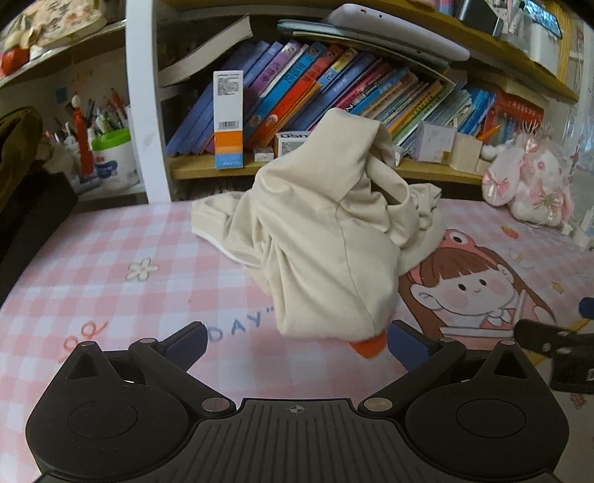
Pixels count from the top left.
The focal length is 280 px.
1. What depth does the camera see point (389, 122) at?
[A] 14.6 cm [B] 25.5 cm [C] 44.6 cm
C
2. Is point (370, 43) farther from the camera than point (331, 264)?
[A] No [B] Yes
B
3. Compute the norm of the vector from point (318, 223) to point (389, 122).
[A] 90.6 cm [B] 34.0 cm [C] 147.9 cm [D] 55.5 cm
B
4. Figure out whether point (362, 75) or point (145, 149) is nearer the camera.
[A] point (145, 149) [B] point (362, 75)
A
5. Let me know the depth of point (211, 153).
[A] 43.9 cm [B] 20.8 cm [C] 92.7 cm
A
